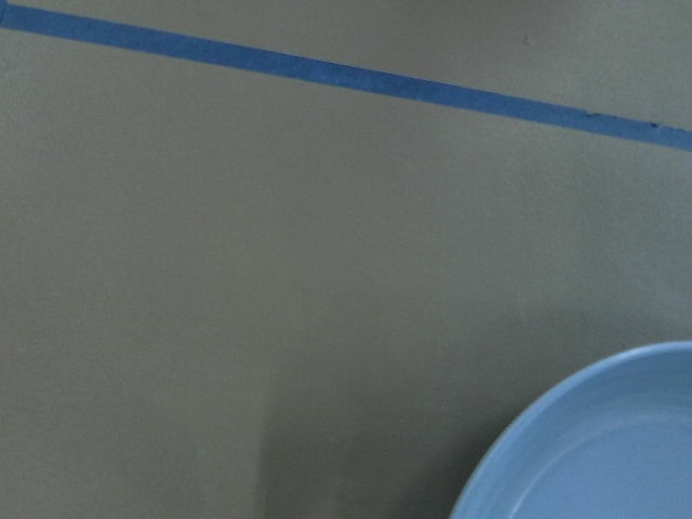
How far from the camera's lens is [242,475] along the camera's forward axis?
16.4cm

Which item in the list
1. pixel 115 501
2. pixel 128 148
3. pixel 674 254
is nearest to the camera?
pixel 115 501

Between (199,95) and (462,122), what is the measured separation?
102 mm

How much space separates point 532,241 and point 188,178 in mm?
132

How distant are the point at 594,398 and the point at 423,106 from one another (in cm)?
12.5

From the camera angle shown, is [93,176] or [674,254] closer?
[93,176]

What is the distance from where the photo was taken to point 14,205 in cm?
16.7

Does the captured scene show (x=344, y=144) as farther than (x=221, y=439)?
Yes

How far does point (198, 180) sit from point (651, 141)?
0.622 ft

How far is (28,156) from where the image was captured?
0.561ft

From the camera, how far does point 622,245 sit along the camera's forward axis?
0.204 m

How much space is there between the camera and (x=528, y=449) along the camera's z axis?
0.546 feet

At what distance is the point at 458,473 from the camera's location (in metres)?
0.176

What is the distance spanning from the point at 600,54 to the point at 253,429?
0.212 metres

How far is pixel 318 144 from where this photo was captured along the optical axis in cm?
19.0

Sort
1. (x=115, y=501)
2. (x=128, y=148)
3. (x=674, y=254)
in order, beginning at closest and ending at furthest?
1. (x=115, y=501)
2. (x=128, y=148)
3. (x=674, y=254)

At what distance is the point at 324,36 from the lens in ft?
0.652

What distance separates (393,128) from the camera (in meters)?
0.197

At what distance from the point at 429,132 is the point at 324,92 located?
4.4cm

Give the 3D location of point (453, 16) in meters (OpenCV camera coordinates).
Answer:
(0.045, -0.103, 0.211)

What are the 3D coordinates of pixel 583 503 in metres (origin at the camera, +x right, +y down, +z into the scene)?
(0.083, 0.084, 0.175)

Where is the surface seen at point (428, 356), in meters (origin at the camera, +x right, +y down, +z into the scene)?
(0.030, 0.034, 0.182)

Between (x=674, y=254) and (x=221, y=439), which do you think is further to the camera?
(x=674, y=254)
